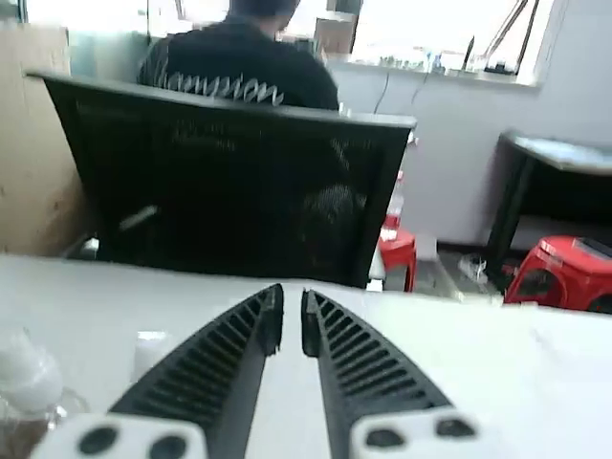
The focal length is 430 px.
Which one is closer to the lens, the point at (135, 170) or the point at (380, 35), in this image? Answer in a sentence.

Of the point at (135, 170) and the point at (380, 35), the shallower in depth is the point at (135, 170).

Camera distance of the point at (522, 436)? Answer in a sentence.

In this image, the depth of the point at (522, 436) is roughly 1.2 feet.

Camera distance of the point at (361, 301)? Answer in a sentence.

Seen from the camera, the point at (361, 301) lies at a depth of 1.7 feet.

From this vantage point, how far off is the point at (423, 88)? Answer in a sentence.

The point at (423, 88) sits 7.0 feet from the camera.

